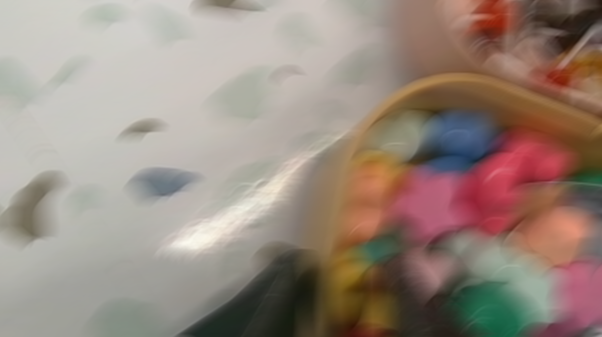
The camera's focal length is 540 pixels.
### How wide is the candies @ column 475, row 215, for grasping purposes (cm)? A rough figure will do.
2 centimetres.

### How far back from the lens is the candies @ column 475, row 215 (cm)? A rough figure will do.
16 centimetres.

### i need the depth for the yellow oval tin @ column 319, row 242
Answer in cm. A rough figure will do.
15 centimetres.

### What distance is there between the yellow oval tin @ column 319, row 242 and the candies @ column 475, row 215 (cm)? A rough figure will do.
5 centimetres.

